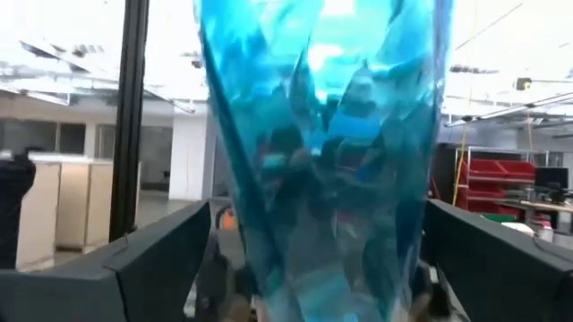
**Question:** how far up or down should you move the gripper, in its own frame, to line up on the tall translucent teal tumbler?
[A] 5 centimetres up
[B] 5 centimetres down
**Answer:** A

